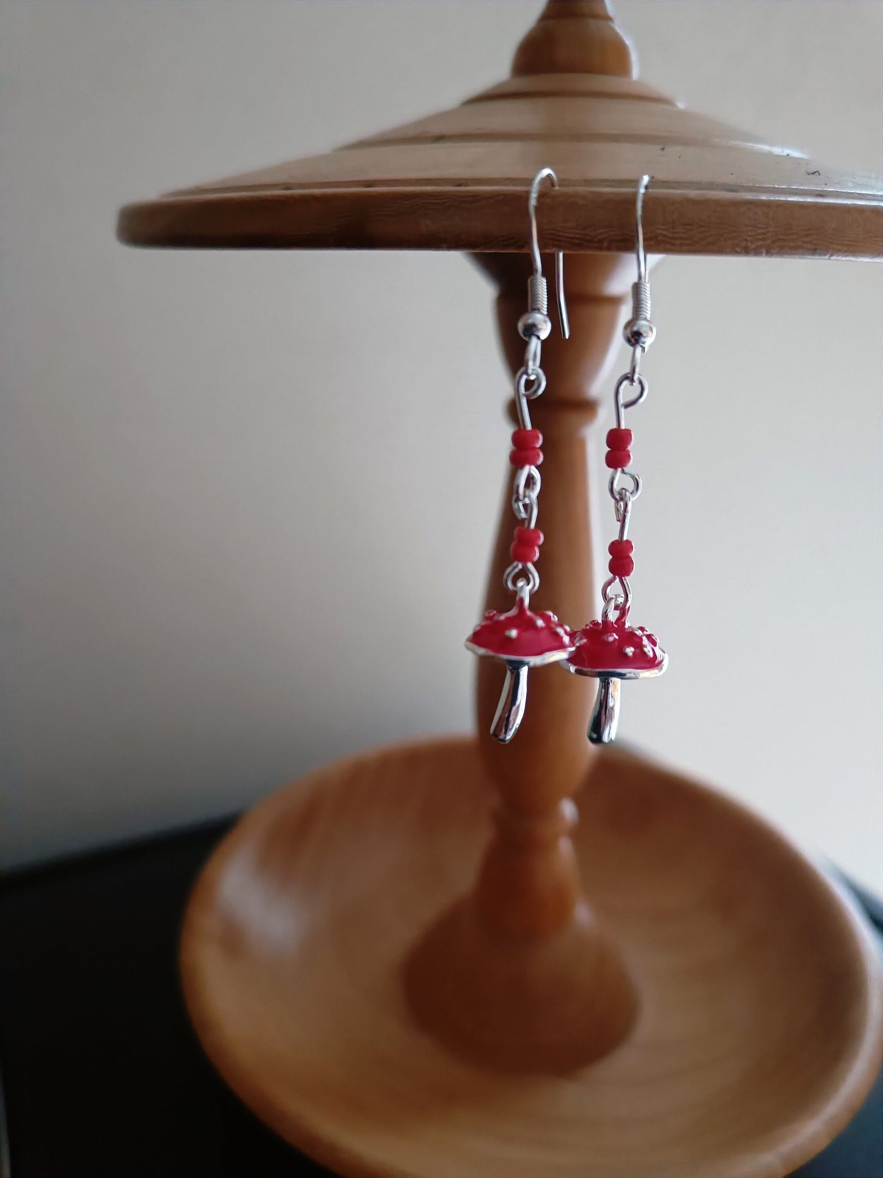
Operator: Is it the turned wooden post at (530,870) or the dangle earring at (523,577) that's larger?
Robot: the turned wooden post
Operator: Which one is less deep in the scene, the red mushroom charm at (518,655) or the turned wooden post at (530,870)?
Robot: the red mushroom charm
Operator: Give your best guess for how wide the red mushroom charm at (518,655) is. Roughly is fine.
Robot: approximately 1 cm
